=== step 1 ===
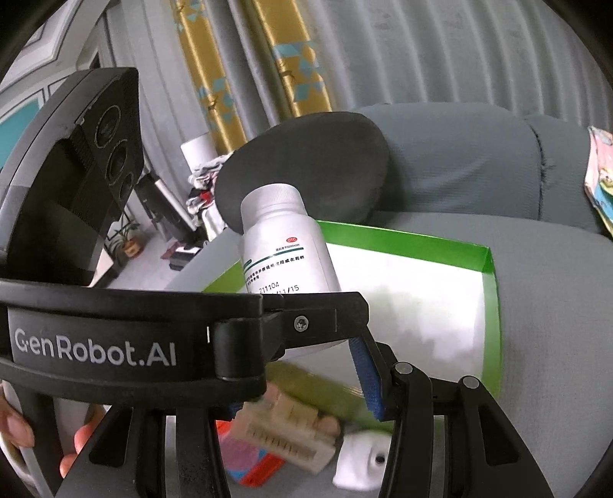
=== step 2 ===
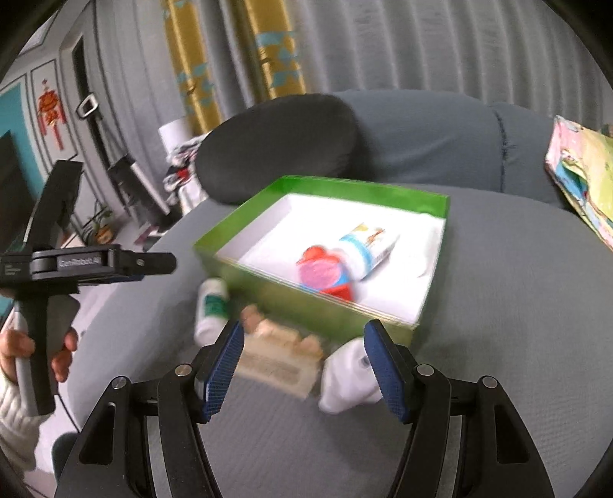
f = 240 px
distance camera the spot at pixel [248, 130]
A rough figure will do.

about 0.47 m

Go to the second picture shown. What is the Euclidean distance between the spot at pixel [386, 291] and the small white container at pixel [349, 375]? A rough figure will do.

about 0.13 m

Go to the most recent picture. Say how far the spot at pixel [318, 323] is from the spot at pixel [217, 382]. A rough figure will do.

about 0.14 m

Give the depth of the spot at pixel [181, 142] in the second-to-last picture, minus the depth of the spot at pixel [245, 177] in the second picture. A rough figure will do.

0.72 m

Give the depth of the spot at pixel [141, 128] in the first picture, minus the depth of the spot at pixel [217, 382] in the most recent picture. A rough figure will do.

1.10 m

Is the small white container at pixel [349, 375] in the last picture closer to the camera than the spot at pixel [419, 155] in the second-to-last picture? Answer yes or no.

yes

